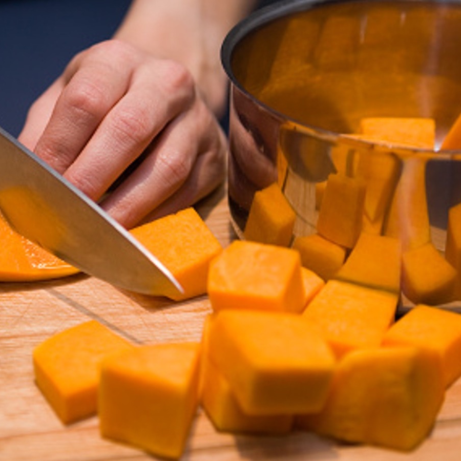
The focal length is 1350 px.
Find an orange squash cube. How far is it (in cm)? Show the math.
Location: (382, 398)
Endpoints: (300, 425), (440, 378)
Span in pixels = sqrt((440 - 300)^2 + (425 - 378)^2) = 148 px
True span: about 4.8 cm
Distance from the camera = focal length * true span / span in pixels = 1350 * 4.8 / 148 = 43.8 cm
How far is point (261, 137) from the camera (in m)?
0.51
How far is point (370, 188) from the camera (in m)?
0.48
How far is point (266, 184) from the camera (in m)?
0.52
